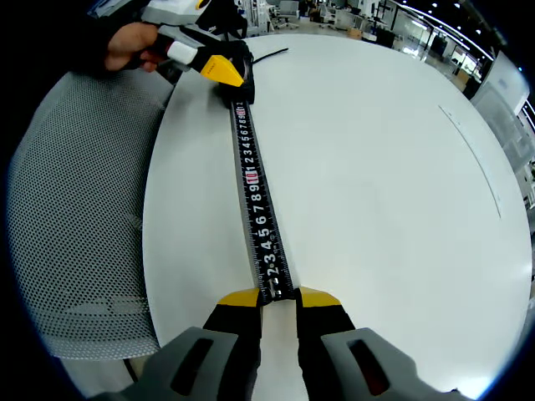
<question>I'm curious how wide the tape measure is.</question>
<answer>24 millimeters</answer>
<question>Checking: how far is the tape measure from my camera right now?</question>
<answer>It's roughly 129 millimeters from the lens.</answer>
